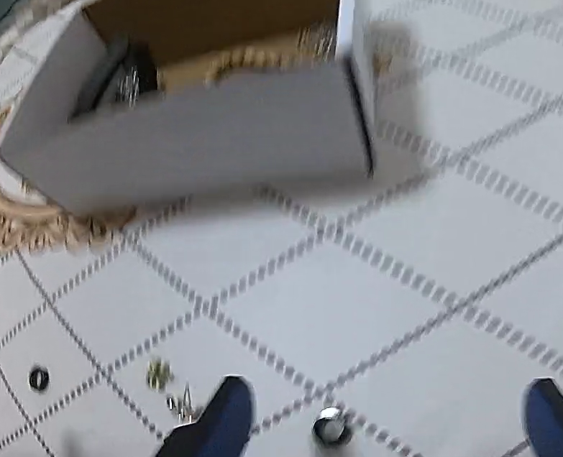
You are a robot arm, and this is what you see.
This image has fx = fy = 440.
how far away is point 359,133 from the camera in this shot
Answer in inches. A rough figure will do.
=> 7
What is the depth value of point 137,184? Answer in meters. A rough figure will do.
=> 0.21
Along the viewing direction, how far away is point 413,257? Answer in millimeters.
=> 171
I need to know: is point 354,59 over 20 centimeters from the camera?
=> No.
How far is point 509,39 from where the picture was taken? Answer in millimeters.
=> 210
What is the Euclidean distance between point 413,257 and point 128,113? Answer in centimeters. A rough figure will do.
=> 13
